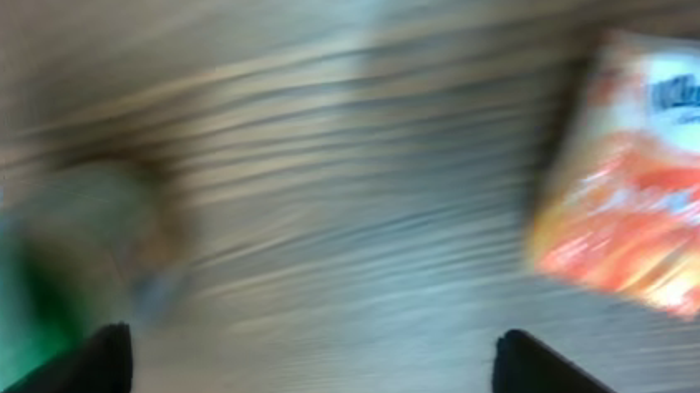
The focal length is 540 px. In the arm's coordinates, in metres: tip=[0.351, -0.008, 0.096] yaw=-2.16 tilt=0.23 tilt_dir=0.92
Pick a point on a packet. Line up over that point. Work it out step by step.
Packet: pixel (699, 118)
Going straight down, the gripper lands at: (386, 139)
Offset right in the image ≈ 0.081 m
Offset up in the image ≈ 0.024 m
Image right, in the arm's axes = (cos(yaw), sin(yaw)) = (cos(-2.16), sin(-2.16)) = (-0.556, -0.831)
Image up, in the arm's axes = (-sin(yaw), cos(yaw)) = (0.831, -0.556)
Move = offset right × image right + offset up × image up = 0.081 × (-0.556, -0.831) + 0.024 × (0.831, -0.556) = (-0.025, -0.081) m
Goal = tip + move = (0.351, -0.008) + (-0.025, -0.081) = (0.326, -0.089) m
Distance to move = √((-0.025)² + (-0.081)²) = 0.085 m
Lined up before the move (within 0.02 m)? 0.085 ≥ 0.02, so no
